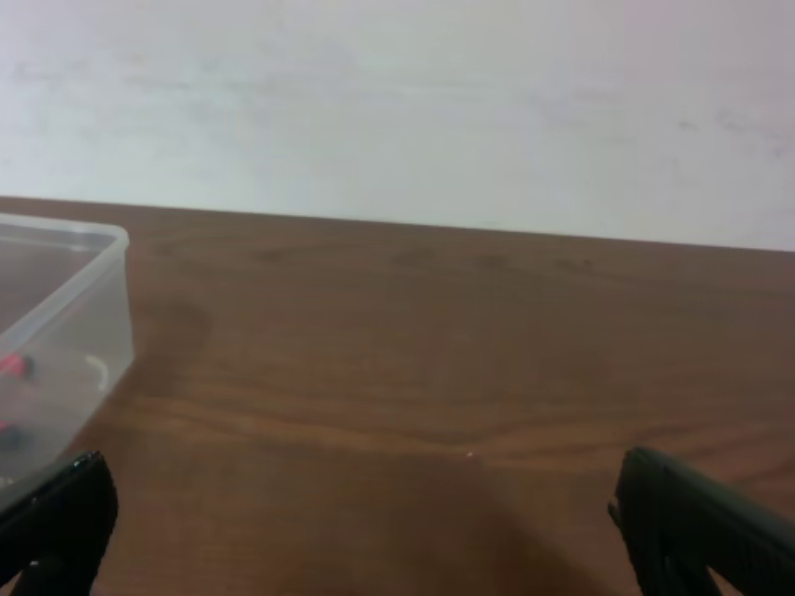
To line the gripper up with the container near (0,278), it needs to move 25 centimeters left.
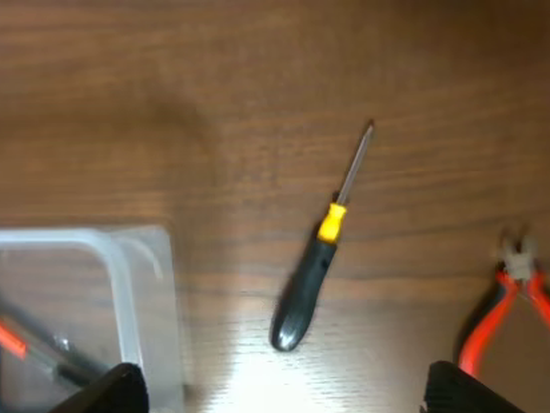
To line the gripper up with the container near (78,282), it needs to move 14 centimeters left.
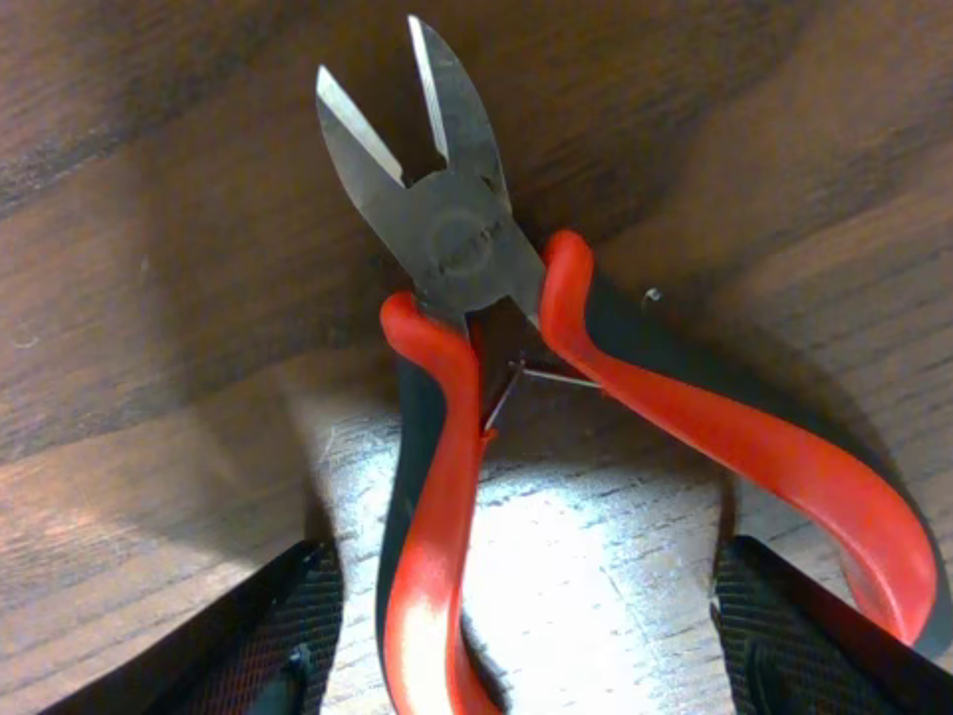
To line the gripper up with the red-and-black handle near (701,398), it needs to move 2 centimeters right.
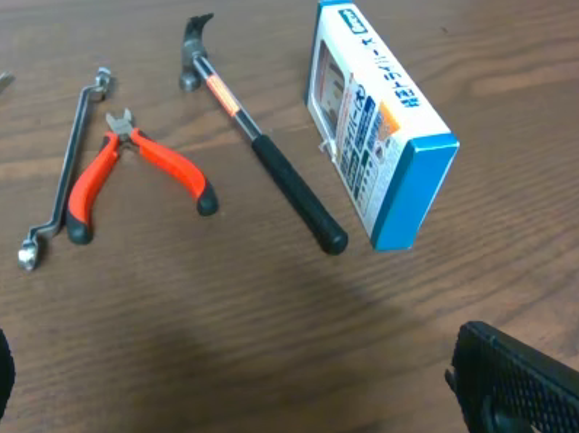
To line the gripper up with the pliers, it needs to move 6 centimeters left.
